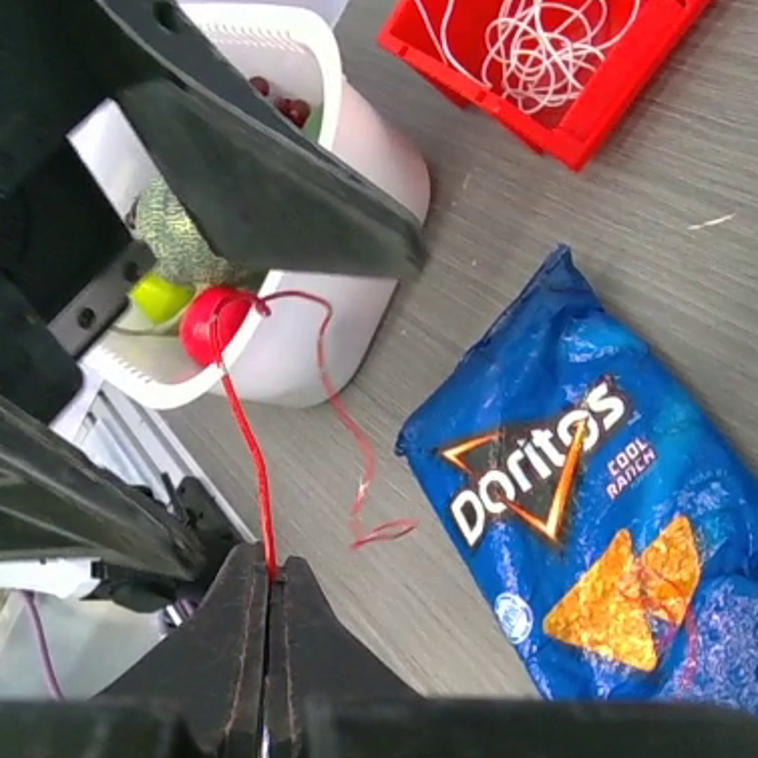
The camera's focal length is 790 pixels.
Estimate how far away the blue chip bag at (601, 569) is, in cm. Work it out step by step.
True span ≈ 15.7 cm
Endpoints: (516, 646), (732, 451)
Span in pixels = sqrt((732 - 516)^2 + (646 - 451)^2) = 291 px
Distance = focal length * true span / span in pixels = 790 * 15.7 / 291 = 42.6 cm
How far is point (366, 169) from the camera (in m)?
0.522
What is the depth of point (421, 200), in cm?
58.5
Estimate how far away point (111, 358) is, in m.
0.630
